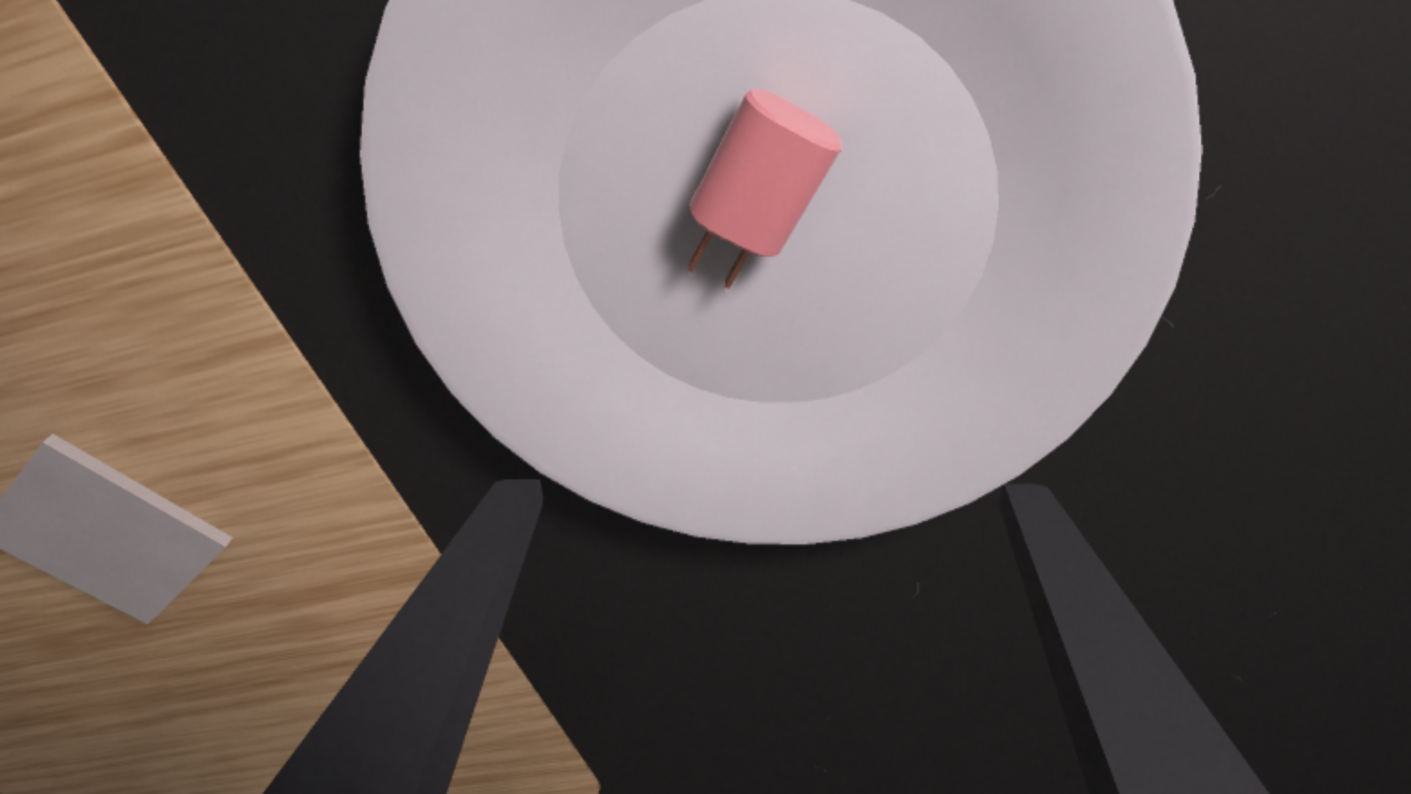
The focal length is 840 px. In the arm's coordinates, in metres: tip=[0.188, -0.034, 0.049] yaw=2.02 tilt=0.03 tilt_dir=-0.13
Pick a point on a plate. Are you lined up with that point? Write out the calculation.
Plate: at (890, 283)
Where the gripper would land: (780, 183)
Error right in the picture ≈ 0.037 m
Error up in the picture ≈ -0.043 m
Picture right, in the arm's axes = (cos(yaw), sin(yaw)) = (cos(2.02), sin(2.02)) = (-0.434, 0.901)
Picture up, in the arm's axes = (-sin(yaw), cos(yaw)) = (-0.901, -0.434)
Move = error right * picture right + error up * picture up = 0.037 * (-0.434, 0.901) + (-0.043) * (-0.901, -0.434) = (0.023, 0.052) m
Goal = tip + move = (0.188, -0.034) + (0.023, 0.052) = (0.211, 0.018) m
Distance to move = sqrt(0.023^2 + 0.052^2) = 0.057 m
Lined up (within 0.02 m)? 0.057 >= 0.02, so no
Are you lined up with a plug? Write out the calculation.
Plug: at (762, 176)
Where the gripper would land: (780, 183)
Error right in the picture ≈ -0.005 m
Error up in the picture ≈ 0.001 m
Picture right, in the arm's axes = (cos(yaw), sin(yaw)) = (cos(2.02), sin(2.02)) = (-0.434, 0.901)
Picture up, in the arm's axes = (-sin(yaw), cos(yaw)) = (-0.901, -0.434)
Move = error right * picture right + error up * picture up = -0.005 * (-0.434, 0.901) + 0.001 * (-0.901, -0.434) = (0.001, -0.005) m
Goal = tip + move = (0.188, -0.034) + (0.001, -0.005) = (0.189, -0.039) m
Distance to move = sqrt(0.001^2 + (-0.005)^2) = 0.005 m
Lined up (within 0.02 m)? 0.005 < 0.02, so yes
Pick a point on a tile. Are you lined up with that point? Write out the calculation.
Tile: at (104, 530)
Where the gripper would land: (780, 183)
Error right in the picture ≈ -0.280 m
Error up in the picture ≈ -0.161 m
Picture right, in the arm's axes = (cos(yaw), sin(yaw)) = (cos(2.02), sin(2.02)) = (-0.434, 0.901)
Picture up, in the arm's axes = (-sin(yaw), cos(yaw)) = (-0.901, -0.434)
Move = error right * picture right + error up * picture up = -0.280 * (-0.434, 0.901) + (-0.161) * (-0.901, -0.434) = (0.267, -0.182) m
Goal = tip + move = (0.188, -0.034) + (0.267, -0.182) = (0.455, -0.216) m
Distance to move = sqrt(0.267^2 + (-0.182)^2) = 0.323 m
Lined up (within 0.02 m)? 0.323 >= 0.02, so no
